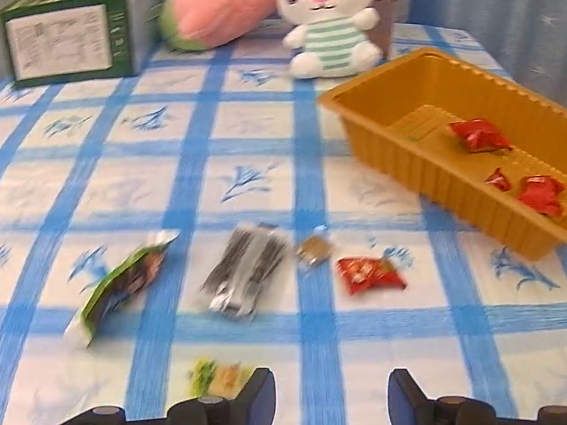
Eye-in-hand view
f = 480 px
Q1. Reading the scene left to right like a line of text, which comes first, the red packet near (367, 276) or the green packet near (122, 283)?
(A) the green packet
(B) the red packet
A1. A

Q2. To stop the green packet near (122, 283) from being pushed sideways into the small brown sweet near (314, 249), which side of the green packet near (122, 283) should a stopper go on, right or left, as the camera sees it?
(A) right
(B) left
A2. A

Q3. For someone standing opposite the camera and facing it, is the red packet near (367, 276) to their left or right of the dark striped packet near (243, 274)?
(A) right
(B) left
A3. B

